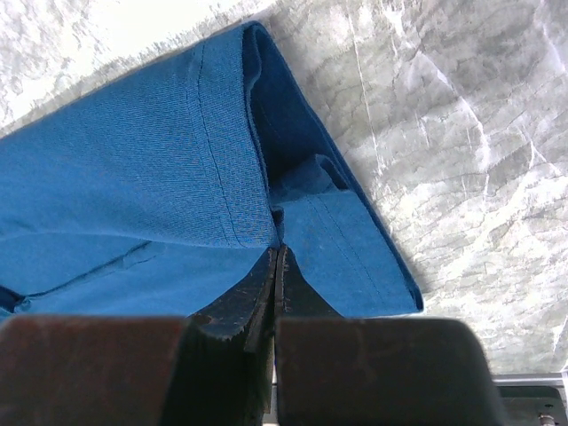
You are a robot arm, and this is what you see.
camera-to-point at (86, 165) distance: 174 mm
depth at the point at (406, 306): 227 mm
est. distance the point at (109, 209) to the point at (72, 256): 135 mm
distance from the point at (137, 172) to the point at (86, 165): 33 mm
